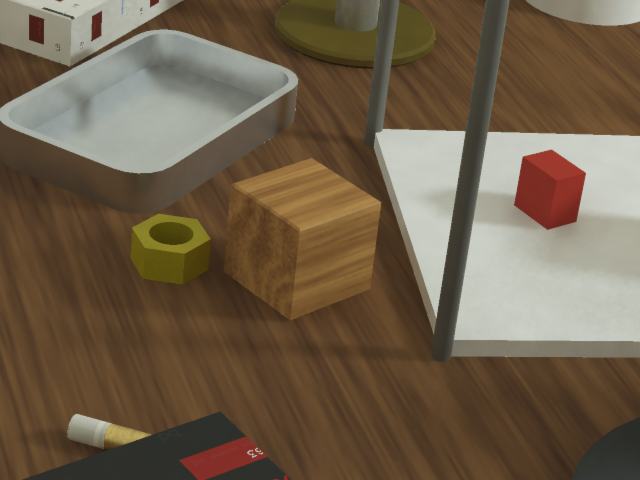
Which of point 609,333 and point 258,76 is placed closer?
point 609,333

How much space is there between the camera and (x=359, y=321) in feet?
2.607

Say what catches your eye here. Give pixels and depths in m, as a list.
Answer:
- cube (301, 237): 0.767 m
- tray (147, 120): 0.936 m

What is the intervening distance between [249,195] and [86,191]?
114 mm

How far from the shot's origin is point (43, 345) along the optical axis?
0.755 meters

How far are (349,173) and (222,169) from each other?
6.6 cm

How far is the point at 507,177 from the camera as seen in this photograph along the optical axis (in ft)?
2.979

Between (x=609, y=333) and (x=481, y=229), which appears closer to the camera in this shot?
(x=609, y=333)

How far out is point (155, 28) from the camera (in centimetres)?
104.5

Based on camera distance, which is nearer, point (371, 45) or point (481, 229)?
point (481, 229)

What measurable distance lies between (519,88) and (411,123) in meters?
0.087

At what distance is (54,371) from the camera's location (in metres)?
0.739

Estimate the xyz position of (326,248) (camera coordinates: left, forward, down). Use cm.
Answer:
(-0.3, 78.2, 0.4)

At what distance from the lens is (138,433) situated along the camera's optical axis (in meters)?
0.691

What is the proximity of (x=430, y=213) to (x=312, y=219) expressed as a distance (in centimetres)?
11.2

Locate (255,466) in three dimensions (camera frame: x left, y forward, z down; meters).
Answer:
(0.021, 0.564, 0.073)

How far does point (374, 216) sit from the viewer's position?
0.794 m

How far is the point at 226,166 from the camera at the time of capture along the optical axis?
906 millimetres
